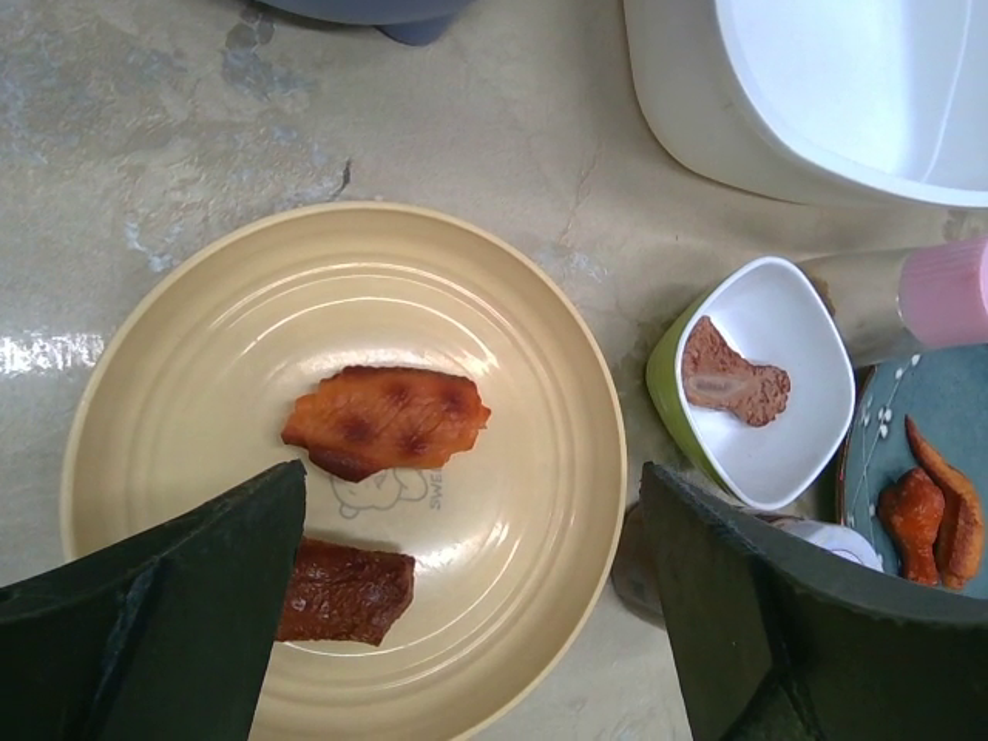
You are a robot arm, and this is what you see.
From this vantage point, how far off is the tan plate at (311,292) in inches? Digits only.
8.7
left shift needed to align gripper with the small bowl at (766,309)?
Nope.
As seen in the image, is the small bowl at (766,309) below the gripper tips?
Nope.
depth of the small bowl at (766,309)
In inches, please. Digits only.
11.7
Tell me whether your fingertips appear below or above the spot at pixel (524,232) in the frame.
Below.
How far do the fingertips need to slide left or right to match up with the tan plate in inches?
left 2.5
